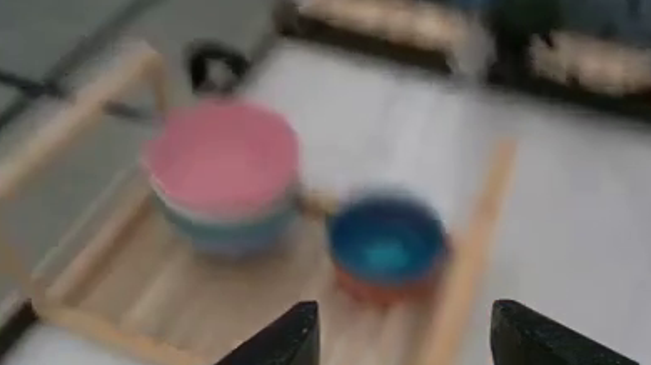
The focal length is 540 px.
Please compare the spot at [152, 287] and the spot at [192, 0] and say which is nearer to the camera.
the spot at [152, 287]

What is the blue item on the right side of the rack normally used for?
Holding food

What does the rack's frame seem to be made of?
Wood

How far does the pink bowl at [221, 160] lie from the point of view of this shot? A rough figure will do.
58 cm

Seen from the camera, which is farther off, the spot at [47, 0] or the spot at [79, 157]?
the spot at [47, 0]

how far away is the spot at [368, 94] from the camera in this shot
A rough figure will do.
82 cm

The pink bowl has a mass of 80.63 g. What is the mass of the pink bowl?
80.63 g

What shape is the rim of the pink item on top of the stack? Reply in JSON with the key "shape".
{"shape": "round"}

